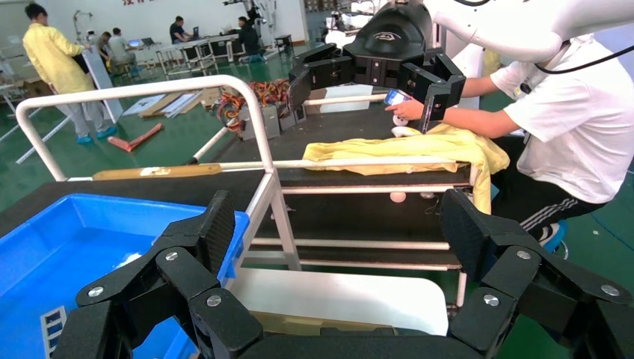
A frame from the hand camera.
Operator: Is it the case that the surface at (271,45) is closer to the camera than the surface at (228,114)? (yes/no)
Robot: no
Operator: The surface at (431,218) — depth?
Robot: Somewhere near 1.51 m.
Operator: Where along the depth axis is the surface at (21,275), counting from the camera?
Robot: I'd estimate 0.51 m.
Operator: Is the camera more than 3 m away from the surface at (227,100)? (yes/no)
Robot: no
Operator: What distance separates the surface at (250,40) from the camera?
Robot: 5.30 m, roughly.
Operator: How much distance separates the camera from the surface at (152,34)?
Robot: 5.65 m from the camera.
